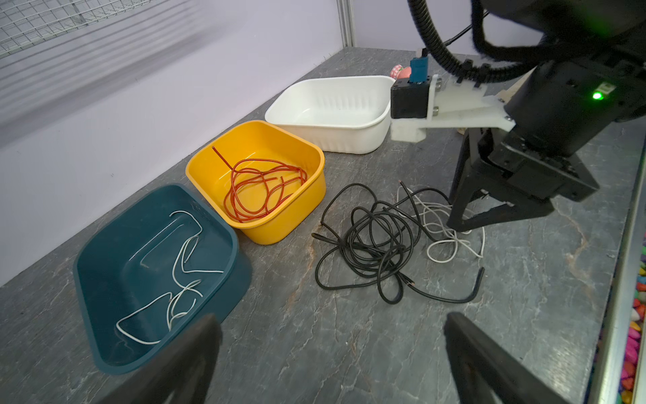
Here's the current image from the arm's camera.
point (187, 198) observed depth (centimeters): 37.9
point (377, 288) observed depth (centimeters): 26.4
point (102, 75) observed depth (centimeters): 43.8
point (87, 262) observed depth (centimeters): 31.7
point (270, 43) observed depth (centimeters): 64.0
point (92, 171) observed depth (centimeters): 47.5
